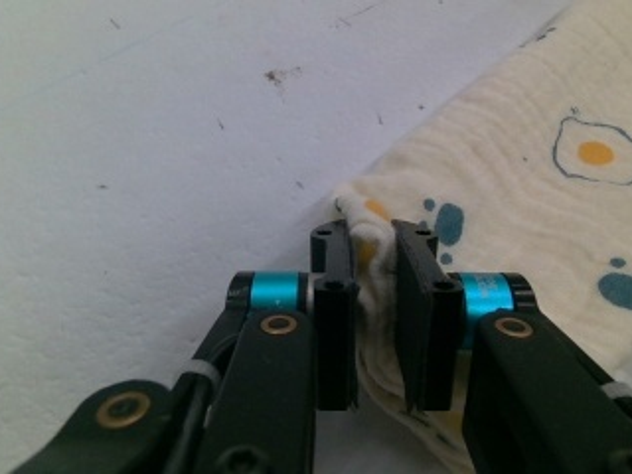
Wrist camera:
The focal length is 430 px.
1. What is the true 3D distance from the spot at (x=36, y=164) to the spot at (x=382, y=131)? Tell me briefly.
approx 10.4 cm
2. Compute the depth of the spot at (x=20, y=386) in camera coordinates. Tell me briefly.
9.7 cm or so.
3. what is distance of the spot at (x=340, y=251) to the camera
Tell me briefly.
Roughly 8.5 cm.
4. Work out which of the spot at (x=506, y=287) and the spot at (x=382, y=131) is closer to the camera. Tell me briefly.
The closer one is the spot at (x=506, y=287).
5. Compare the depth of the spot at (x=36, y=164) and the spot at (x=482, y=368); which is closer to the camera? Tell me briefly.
The spot at (x=482, y=368) is closest.
